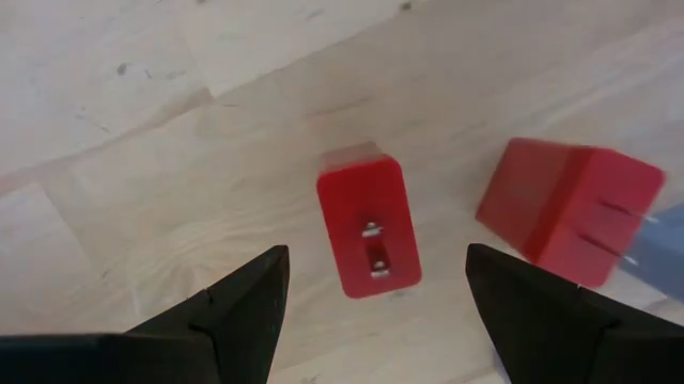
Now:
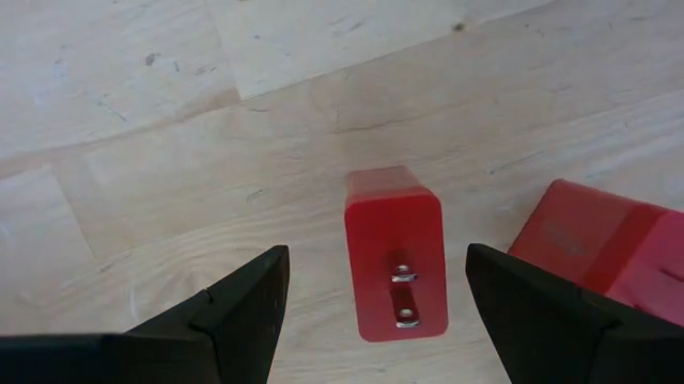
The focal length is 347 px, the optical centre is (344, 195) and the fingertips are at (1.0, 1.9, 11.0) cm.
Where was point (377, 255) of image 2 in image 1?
[349, 217]
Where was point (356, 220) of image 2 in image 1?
[327, 190]
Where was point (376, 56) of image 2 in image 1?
[333, 42]
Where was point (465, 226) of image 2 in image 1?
[437, 192]
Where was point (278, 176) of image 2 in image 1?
[257, 165]
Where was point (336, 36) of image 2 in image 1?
[294, 28]
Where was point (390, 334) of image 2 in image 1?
[371, 289]
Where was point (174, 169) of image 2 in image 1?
[158, 171]
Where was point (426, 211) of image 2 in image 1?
[389, 175]
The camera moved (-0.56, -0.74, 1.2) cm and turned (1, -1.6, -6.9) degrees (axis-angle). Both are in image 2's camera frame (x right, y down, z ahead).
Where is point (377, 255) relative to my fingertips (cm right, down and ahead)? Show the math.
Same point in image 1: (349, 217)
Lens distortion: small
With the camera's turn undone = (349, 217) rotated by (-1, 1.6, 6.9) degrees = (356, 224)
Parallax in y = 224 - 255 = -31 px
Pixels from centre = 224 - 195 = 29 px
Depth = (focal length · move down - pixels from centre · move ahead) / parallax = (347 · (-0.74) - 29 · 1.2) / (-31) = (-256.78 - 34.8) / (-31) = -291.58 / (-31) = 9.4 cm
Right of the camera = (x - centre x) · depth / focal length = (377 - 344) · 9.4 / 347 = 0.9 cm
Down from the camera = (y - centre y) · depth / focal length = (255 - 195) · 9.4 / 347 = 1.6 cm
Offset = (right, down, depth) - fingertips = (0.9, 1.6, 9.4) - (1.0, 1.9, 11.0) = (-0.1, -0.3, -1.6) cm
Between the fingers? yes
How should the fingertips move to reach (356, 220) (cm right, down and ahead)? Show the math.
Same point in image 1: (327, 190)
Lens distortion: small
With the camera's turn undone = (327, 190) rotated by (-1, 1.6, 6.9) degrees = (337, 195)
Parallax in y = 195 - 220 = -25 px
Pixels from centre = 195 - 195 = 0 px
Depth = (focal length · move down - pixels from centre · move ahead) / parallax = (347 · (-0.74) - 0 · 1.2) / (-25) = (-256.78 - 0) / (-25) = -256.78 / (-25) = 10.3 cm
Right of the camera = (x - centre x) · depth / focal length = (356 - 344) · 10.3 / 347 = 0.4 cm
Down from the camera = (y - centre y) · depth / focal length = (220 - 195) · 10.3 / 347 = 0.7 cm
Offset = (right, down, depth) - fingertips = (0.4, 0.7, 10.3) - (1.0, 1.9, 11.0) = (-0.6, -1.2, -0.7) cm
Between the fingers? maybe
